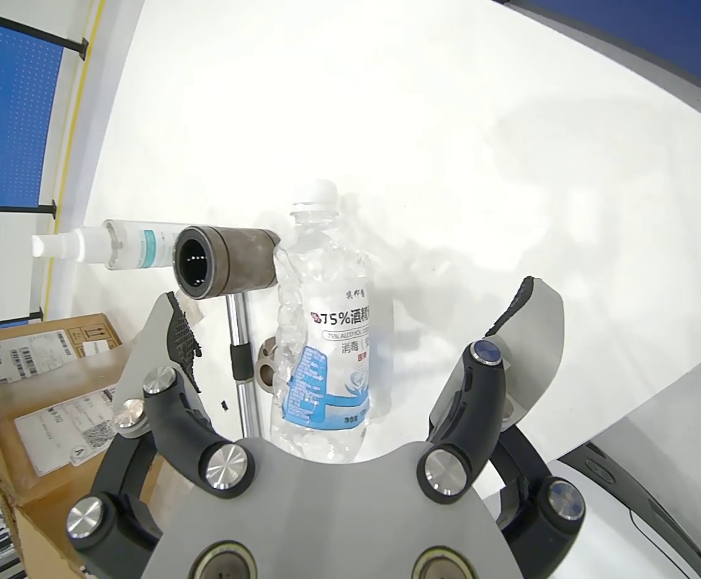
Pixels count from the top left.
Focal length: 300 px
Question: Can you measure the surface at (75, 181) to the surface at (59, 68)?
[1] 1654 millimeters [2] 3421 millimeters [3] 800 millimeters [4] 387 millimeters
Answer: [3] 800 millimeters

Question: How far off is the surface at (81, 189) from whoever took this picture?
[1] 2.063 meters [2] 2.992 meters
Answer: [1] 2.063 meters

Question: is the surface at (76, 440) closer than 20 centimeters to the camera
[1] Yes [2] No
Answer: [2] No

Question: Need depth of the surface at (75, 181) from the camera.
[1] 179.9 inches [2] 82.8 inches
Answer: [2] 82.8 inches

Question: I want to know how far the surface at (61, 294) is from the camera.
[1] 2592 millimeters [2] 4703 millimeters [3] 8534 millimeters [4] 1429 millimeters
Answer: [1] 2592 millimeters

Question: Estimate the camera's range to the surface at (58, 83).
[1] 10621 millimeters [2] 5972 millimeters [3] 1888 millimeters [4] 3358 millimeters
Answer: [3] 1888 millimeters

